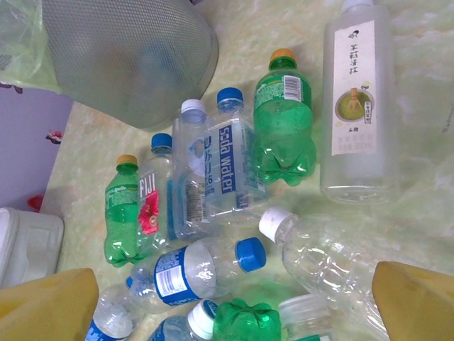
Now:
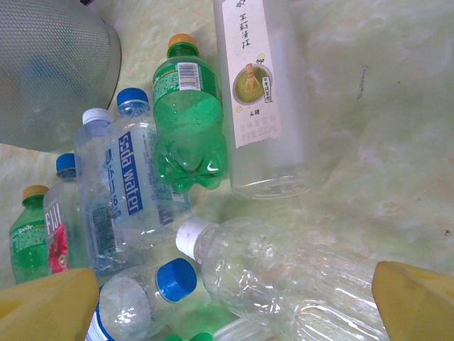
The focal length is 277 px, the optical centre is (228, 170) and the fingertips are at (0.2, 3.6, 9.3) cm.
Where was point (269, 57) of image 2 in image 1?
[374, 86]
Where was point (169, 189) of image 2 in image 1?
[256, 179]
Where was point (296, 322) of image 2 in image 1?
[366, 302]
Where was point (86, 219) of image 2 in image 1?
[178, 190]
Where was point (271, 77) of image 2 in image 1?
[373, 103]
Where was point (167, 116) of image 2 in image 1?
[270, 119]
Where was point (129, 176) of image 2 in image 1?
[226, 162]
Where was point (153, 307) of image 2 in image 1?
[221, 275]
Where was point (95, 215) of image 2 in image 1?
[188, 188]
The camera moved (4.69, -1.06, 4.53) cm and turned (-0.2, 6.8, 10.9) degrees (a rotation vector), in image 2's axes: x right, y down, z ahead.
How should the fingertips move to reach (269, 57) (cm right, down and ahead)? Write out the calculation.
In image 1: (374, 86)
Lens distortion: small
With the camera's turn undone = (374, 86) rotated by (0.2, -6.8, -10.9) degrees = (317, 67)
Shift in x = 317 - 269 = 48 px
Pixels from centre = 317 - 228 = 89 px
Depth = (focal length × move right - pixels from centre × move ahead) / shift = (277 × 4.69 - 89 × 4.53) / 48 = (1299.13 - 403.17) / 48 = 895.96 / 48 = 18.7 cm
Right of the camera = (x - centre x) × depth / focal length = (269 - 228) × 18.7 / 277 = 2.8 cm
Down from the camera = (y - centre y) × depth / focal length = (57 - 170) × 18.7 / 277 = -7.6 cm
From the fingertips = (right, down, depth) - fingertips = (2.8, -7.6, 18.7) - (0.2, 3.6, 9.3) = (2.6, -11.2, 9.4) cm
Between the fingers? no
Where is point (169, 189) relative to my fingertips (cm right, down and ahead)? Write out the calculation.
In image 1: (256, 179)
Lens distortion: small
With the camera's turn undone = (256, 179) rotated by (0.2, -6.8, -10.9) degrees = (224, 176)
Shift in x = 224 - 169 = 55 px
Pixels from centre = 224 - 228 = -4 px
Depth = (focal length × move right - pixels from centre × move ahead) / shift = (277 × 4.69 - (-4) × 4.53) / 55 = (1299.13 - (-18.12)) / 55 = 1317.25 / 55 = 23.9 cm
Right of the camera = (x - centre x) × depth / focal length = (169 - 228) × 23.9 / 277 = -5.1 cm
Down from the camera = (y - centre y) × depth / focal length = (189 - 170) × 23.9 / 277 = 1.6 cm
From the fingertips = (right, down, depth) - fingertips = (-5.1, 1.6, 23.9) - (0.2, 3.6, 9.3) = (-5.3, -2.0, 14.6) cm
Between the fingers? no
